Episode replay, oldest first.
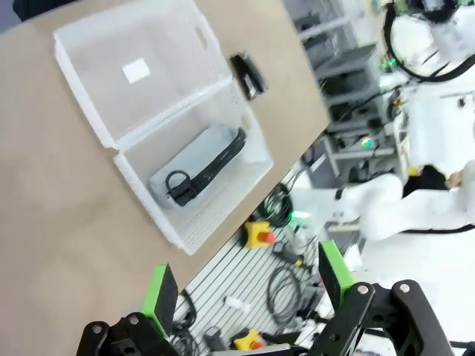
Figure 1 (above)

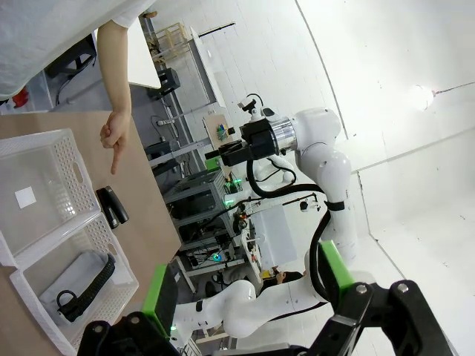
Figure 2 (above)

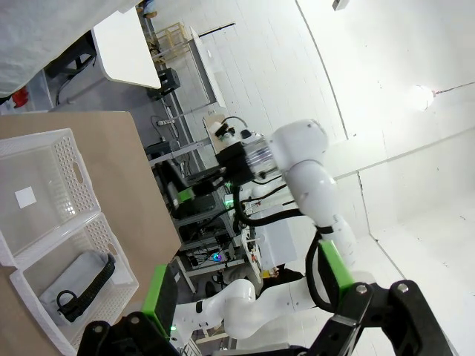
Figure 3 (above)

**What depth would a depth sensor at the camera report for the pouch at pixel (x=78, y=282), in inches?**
19 inches

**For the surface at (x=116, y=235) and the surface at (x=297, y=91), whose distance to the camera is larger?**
the surface at (x=297, y=91)

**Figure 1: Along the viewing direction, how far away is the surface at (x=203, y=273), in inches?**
28 inches

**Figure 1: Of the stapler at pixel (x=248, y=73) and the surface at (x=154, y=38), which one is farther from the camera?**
the stapler at pixel (x=248, y=73)

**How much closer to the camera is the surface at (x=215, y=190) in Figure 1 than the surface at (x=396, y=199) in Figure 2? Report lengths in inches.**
141 inches

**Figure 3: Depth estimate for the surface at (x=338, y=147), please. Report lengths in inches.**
160 inches

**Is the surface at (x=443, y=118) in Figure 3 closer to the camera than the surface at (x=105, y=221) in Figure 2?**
no

